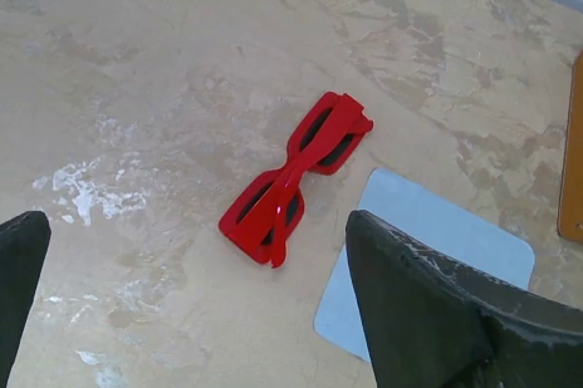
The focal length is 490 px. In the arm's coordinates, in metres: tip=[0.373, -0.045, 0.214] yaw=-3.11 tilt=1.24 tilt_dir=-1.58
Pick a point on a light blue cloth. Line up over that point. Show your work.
Light blue cloth: pixel (435, 222)
Going straight down, the gripper lands at: (169, 293)
Error right in the image ≈ 0.198 m
Error up in the image ≈ 0.054 m
Image right, in the arm's axes = (cos(yaw), sin(yaw)) = (cos(-3.11), sin(-3.11)) = (-1.000, -0.032)
Image up, in the arm's axes = (-sin(yaw), cos(yaw)) = (0.032, -1.000)
Move = error right × image right + error up × image up = 0.198 × (-1.000, -0.032) + 0.054 × (0.032, -1.000) = (-0.196, -0.060) m
Target = tip + move = (0.373, -0.045) + (-0.196, -0.060) = (0.177, -0.105) m
Length of the move = √((-0.196)² + (-0.060)²) = 0.205 m
Lined up to begin with (within 0.02 m)? 0.205 ≥ 0.02, so no
